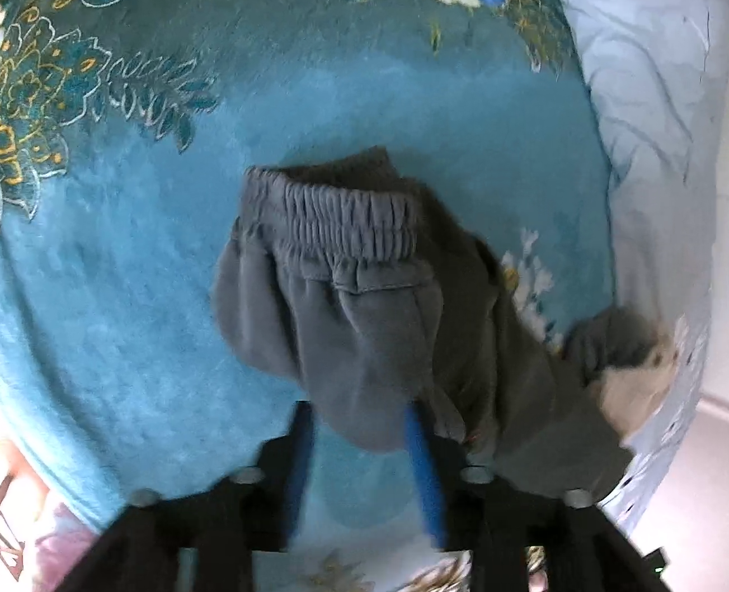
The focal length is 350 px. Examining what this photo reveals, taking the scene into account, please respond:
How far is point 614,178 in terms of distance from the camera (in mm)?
398

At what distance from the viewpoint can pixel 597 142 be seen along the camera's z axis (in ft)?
1.256

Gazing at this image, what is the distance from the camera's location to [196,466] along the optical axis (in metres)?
0.220

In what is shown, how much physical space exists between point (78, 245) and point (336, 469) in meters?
0.272

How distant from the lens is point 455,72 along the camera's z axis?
272 millimetres

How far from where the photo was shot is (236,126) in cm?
20.5

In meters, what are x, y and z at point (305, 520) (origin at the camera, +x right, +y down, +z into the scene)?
(-0.054, 0.208, 0.268)

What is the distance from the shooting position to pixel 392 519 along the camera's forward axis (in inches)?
12.15

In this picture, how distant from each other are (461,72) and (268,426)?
1.187ft

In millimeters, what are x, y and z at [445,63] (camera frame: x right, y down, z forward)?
(77, -223, 266)

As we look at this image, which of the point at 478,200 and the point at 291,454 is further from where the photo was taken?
the point at 478,200

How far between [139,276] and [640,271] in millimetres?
622

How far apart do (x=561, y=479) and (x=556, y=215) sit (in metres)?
0.300

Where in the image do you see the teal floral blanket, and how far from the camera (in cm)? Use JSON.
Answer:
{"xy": [136, 275], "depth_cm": 19.1}

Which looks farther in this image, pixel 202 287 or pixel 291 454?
pixel 202 287

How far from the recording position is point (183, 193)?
0.197 metres

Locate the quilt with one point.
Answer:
(650, 107)

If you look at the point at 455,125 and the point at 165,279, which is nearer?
the point at 165,279

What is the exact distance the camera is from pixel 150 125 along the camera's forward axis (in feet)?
0.585
